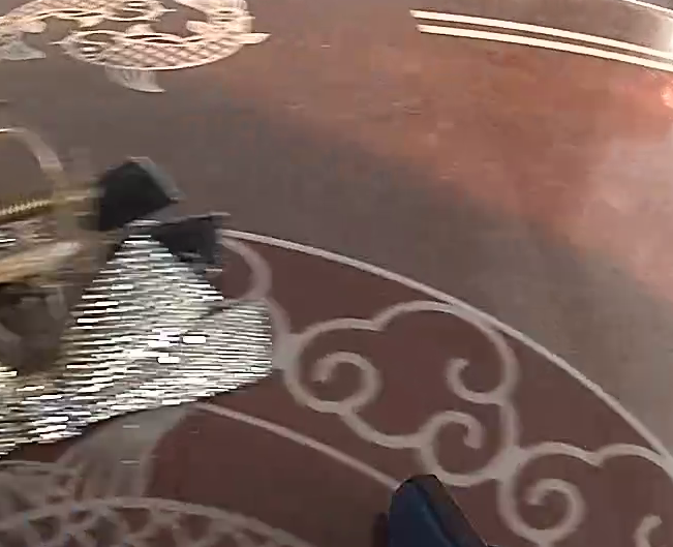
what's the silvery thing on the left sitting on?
it's on a brownish-red surface decorated with pale swirly patterns.

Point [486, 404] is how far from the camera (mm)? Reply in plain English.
From the lens, point [486, 404] is about 150 millimetres away.

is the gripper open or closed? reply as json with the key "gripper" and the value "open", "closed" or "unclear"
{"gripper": "unclear"}

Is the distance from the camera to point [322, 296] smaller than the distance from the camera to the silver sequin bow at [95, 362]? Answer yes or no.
no

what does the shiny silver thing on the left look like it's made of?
it looks like it's made of a glittery, metallic fabric or sequins.

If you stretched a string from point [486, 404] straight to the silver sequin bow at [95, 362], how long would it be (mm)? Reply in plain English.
A straight line from point [486, 404] to the silver sequin bow at [95, 362] would be 91 millimetres long.

